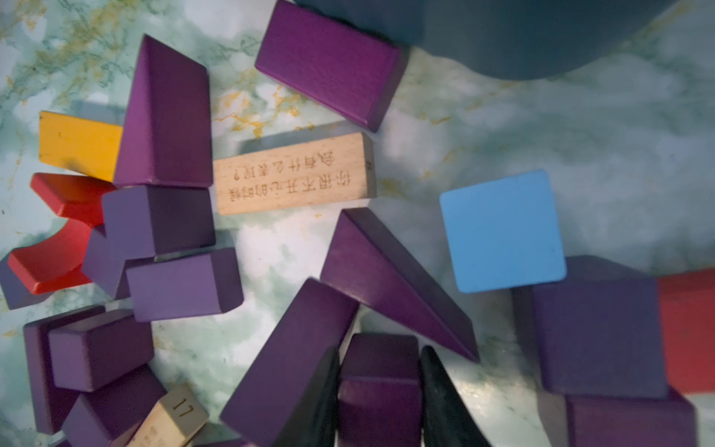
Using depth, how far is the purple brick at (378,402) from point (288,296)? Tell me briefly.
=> Looks like 7.3 centimeters.
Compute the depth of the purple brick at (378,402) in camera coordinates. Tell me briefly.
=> Approximately 7.2 centimeters.
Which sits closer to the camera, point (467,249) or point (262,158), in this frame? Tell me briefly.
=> It looks like point (467,249) is nearer.
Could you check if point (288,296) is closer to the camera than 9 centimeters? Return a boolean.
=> False
